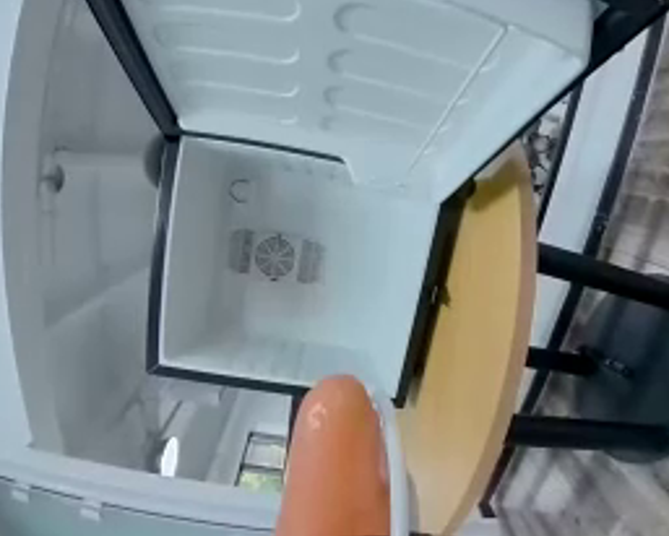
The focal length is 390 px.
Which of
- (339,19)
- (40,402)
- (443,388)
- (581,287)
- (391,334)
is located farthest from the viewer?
(40,402)

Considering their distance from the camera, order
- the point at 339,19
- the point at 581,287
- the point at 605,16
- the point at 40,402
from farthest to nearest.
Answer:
1. the point at 40,402
2. the point at 581,287
3. the point at 339,19
4. the point at 605,16

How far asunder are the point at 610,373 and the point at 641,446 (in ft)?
1.009

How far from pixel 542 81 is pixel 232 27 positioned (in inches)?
11.19

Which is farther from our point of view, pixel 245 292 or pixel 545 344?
pixel 545 344

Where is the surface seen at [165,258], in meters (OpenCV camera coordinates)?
(-0.273, -0.020, 0.635)

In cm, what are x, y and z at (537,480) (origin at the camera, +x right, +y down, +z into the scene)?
(76.7, 80.1, 122.3)

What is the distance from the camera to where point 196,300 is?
714 millimetres

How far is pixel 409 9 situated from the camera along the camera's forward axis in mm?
305

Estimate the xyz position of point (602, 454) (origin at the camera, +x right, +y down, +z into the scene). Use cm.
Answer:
(82.4, 55.9, 94.4)

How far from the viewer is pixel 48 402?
2.757 m

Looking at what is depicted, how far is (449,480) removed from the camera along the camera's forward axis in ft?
1.512

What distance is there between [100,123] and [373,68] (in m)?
3.288

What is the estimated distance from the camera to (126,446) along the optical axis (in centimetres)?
309.5

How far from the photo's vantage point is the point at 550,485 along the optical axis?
114.0 cm

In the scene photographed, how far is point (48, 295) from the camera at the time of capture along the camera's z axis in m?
2.746

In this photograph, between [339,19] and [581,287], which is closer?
[339,19]

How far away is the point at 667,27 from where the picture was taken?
1.028 m

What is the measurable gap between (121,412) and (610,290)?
3.612 m

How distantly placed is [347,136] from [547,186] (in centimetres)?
131.2

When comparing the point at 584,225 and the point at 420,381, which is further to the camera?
the point at 584,225

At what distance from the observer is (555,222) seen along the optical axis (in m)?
1.471

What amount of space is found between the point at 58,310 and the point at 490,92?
3361 millimetres
